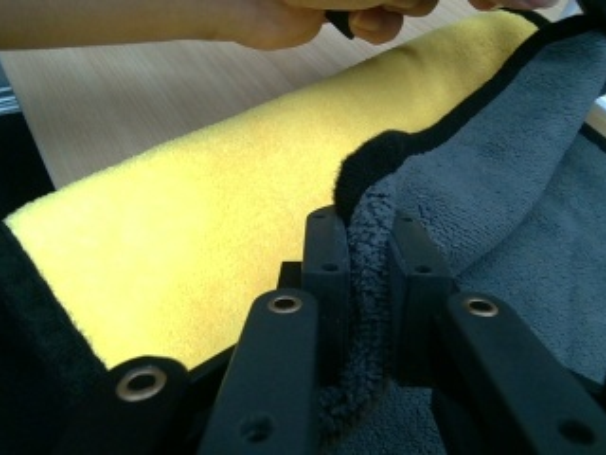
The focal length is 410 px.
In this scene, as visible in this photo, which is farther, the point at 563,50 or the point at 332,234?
the point at 563,50

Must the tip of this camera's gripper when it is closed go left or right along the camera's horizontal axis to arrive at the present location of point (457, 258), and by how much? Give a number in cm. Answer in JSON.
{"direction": "right", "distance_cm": 3.7}

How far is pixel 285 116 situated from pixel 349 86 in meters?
0.039

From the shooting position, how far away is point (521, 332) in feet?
0.210

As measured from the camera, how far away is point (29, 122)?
200 millimetres

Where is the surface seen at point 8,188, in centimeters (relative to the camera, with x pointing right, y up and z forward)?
(-16.5, 2.2, 23.9)

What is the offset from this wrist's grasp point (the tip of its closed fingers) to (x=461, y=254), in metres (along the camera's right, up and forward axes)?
(0.038, -0.003, 0.024)

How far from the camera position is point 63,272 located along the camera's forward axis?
14.4 centimetres

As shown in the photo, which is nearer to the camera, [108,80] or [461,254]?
[461,254]

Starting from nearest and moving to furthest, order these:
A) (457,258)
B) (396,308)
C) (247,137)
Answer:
(396,308), (457,258), (247,137)

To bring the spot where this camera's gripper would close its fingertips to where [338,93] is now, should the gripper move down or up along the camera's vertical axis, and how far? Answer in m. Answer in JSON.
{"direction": "up", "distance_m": 0.071}

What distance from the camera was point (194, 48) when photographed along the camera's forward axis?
25.0 cm

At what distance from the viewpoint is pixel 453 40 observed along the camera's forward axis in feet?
0.728

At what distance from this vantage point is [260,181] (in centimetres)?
17.0

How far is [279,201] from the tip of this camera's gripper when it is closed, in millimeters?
62

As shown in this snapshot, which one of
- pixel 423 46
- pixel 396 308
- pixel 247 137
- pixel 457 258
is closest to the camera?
pixel 396 308

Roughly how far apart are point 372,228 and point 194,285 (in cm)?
7.6

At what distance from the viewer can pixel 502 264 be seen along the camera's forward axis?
17.2cm

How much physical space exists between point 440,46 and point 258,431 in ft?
0.736

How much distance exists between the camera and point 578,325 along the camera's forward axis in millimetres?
161

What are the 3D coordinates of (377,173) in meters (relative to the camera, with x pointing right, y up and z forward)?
(0.022, 0.016, 0.121)

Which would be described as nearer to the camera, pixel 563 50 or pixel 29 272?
pixel 29 272

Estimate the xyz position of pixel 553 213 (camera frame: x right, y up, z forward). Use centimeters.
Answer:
(12.2, 0.7, 19.3)

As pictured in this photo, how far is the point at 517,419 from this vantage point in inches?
1.86

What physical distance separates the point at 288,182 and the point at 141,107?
0.323 ft

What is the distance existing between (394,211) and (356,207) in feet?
0.034

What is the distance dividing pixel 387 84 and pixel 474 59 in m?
0.055
